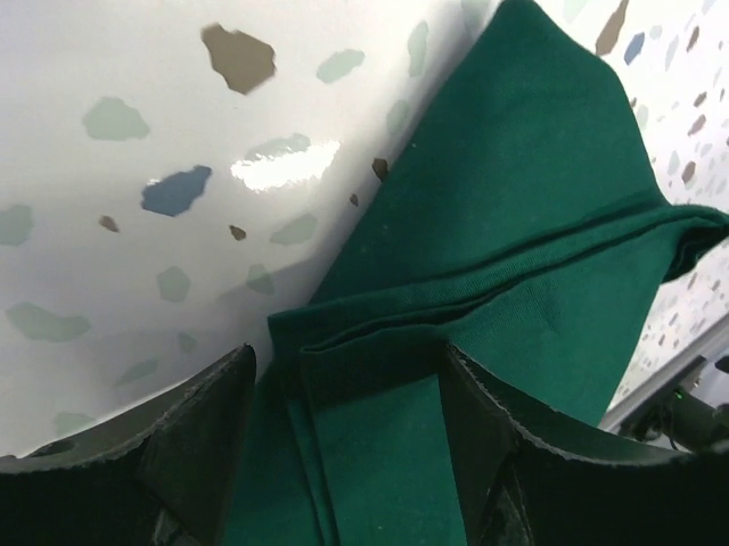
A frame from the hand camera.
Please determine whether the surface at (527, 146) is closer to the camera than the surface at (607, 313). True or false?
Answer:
True.
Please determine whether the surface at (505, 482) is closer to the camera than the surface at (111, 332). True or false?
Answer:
True.
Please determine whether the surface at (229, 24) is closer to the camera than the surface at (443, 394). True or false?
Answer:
True.
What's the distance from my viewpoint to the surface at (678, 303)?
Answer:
Depth: 0.446 m.
